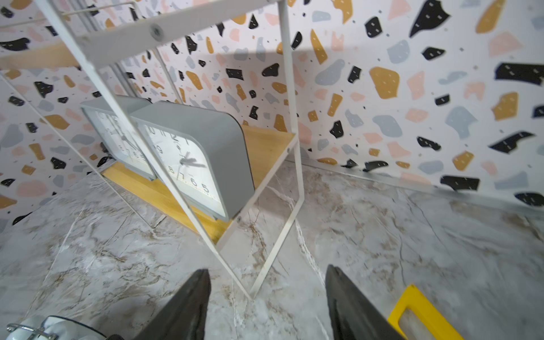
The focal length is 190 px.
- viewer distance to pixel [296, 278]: 309 mm
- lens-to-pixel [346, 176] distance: 444 mm
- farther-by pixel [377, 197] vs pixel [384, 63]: 63 mm
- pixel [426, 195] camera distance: 372 mm
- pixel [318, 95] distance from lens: 419 mm
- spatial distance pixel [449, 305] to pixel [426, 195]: 183 mm
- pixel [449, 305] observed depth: 253 mm
